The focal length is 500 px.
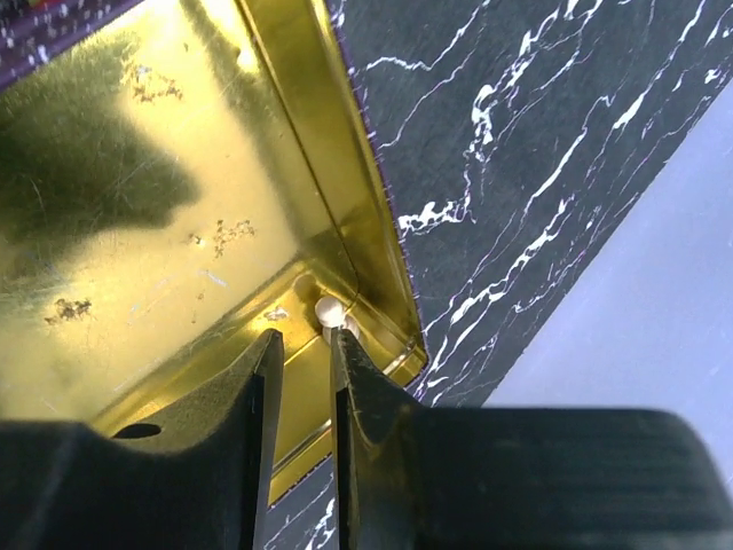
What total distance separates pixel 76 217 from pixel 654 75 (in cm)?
33.5

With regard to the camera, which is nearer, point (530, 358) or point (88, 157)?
point (88, 157)

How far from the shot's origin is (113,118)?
0.415ft

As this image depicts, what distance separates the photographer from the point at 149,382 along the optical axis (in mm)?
187

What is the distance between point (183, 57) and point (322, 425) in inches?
5.73

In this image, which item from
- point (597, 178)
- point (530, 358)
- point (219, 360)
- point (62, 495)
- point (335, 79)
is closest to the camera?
point (62, 495)

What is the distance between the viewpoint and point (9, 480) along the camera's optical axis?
0.03 metres

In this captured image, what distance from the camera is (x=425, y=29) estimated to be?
0.18 m

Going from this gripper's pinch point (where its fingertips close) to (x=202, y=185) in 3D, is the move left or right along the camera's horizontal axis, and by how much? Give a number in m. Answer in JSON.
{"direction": "left", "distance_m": 0.033}

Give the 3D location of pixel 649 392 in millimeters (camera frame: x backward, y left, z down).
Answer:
(-403, -221, 92)

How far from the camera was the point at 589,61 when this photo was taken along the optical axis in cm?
26.6

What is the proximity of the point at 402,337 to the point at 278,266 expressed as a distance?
6.2cm

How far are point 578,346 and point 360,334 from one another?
28.9 centimetres

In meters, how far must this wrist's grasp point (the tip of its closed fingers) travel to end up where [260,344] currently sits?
0.02

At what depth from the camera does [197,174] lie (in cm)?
15.1

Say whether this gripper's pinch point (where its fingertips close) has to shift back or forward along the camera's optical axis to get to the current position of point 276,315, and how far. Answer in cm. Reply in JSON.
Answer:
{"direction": "forward", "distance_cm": 6.1}

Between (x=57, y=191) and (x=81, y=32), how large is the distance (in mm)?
61

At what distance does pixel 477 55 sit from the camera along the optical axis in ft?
0.69

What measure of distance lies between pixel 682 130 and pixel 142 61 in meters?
0.41

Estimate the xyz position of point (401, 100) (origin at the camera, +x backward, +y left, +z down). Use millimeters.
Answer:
(-197, -13, -68)

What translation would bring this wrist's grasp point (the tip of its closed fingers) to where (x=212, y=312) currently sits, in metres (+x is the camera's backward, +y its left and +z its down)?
(-0.039, 0.040, -0.005)

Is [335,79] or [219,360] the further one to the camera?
[219,360]

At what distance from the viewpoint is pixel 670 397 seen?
395mm

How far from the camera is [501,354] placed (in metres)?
0.41

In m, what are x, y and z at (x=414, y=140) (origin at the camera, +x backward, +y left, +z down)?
(-0.213, -0.020, -0.057)

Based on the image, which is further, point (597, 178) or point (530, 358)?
point (530, 358)

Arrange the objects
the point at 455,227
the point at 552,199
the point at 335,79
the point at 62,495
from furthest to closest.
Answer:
the point at 552,199, the point at 455,227, the point at 335,79, the point at 62,495
